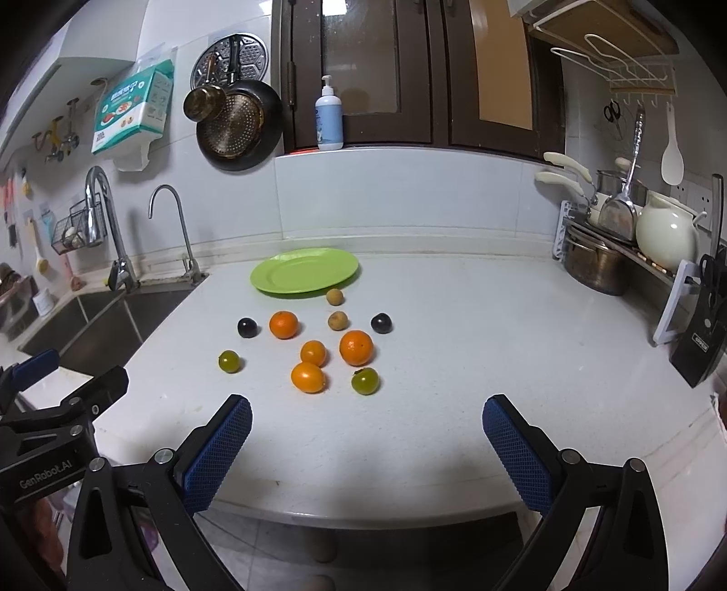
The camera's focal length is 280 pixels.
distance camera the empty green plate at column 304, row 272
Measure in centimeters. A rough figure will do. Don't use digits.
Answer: fifty-six centimetres
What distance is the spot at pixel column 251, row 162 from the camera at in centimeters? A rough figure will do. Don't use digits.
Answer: fifty-three centimetres
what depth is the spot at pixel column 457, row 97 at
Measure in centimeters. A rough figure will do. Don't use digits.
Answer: fifty centimetres
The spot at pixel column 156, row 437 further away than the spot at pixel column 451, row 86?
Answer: no
